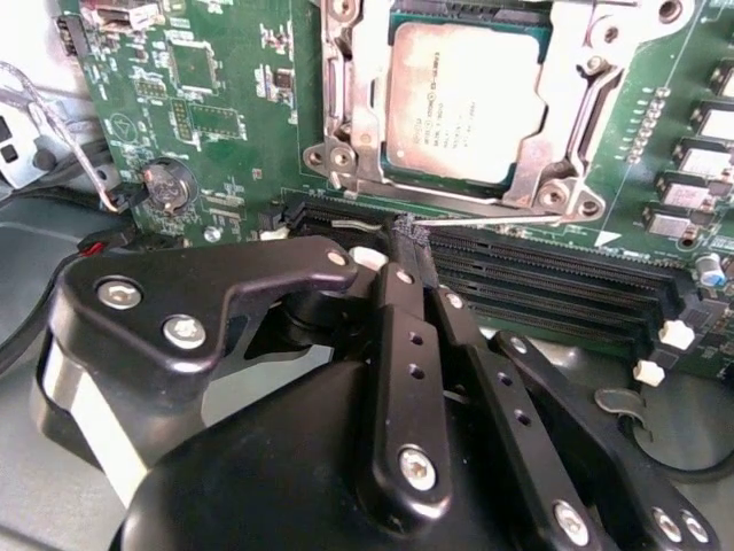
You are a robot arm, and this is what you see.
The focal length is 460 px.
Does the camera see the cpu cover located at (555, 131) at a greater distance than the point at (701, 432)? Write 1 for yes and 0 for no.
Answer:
0
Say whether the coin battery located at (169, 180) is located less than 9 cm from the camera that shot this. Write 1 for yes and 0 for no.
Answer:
0
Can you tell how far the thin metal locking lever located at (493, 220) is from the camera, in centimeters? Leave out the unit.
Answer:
15.3
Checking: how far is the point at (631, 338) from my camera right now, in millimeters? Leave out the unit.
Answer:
164
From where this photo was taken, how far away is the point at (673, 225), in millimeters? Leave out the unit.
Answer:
131
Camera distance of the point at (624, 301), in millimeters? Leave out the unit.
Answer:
156
